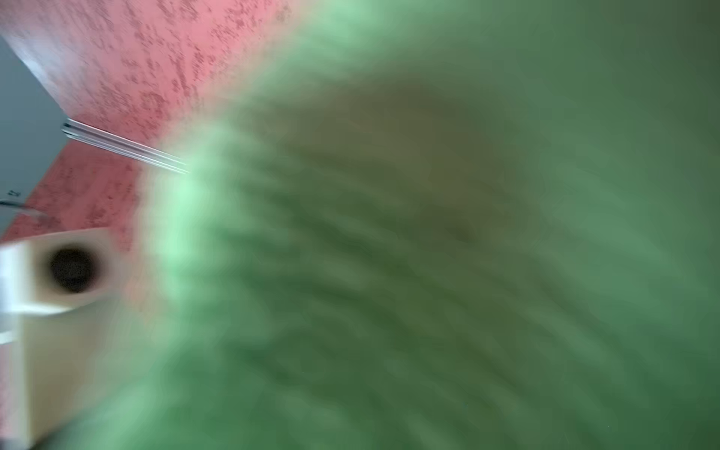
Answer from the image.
Along the viewing direction, how far away is the spot at pixel (59,116)?
Options: 36.8 cm | 113.1 cm | 21.0 cm | 64.6 cm
64.6 cm
How far into the scene is the spot at pixel (179,56), counting from the camera?
Options: 43.8 cm | 87.9 cm | 176.7 cm | 21.8 cm
43.8 cm
From where the camera is, is the spot at pixel (87,38) the more distant one compared to the spot at pixel (408,410)?
Options: Yes | No
Yes
ok so the spot at pixel (149,23) and the spot at pixel (116,80), which one is further away from the camera in this shot
Options: the spot at pixel (149,23) | the spot at pixel (116,80)
the spot at pixel (116,80)
Guess how far the spot at pixel (81,242) is from the lens.
Options: 12.0 cm | 5.7 cm
12.0 cm
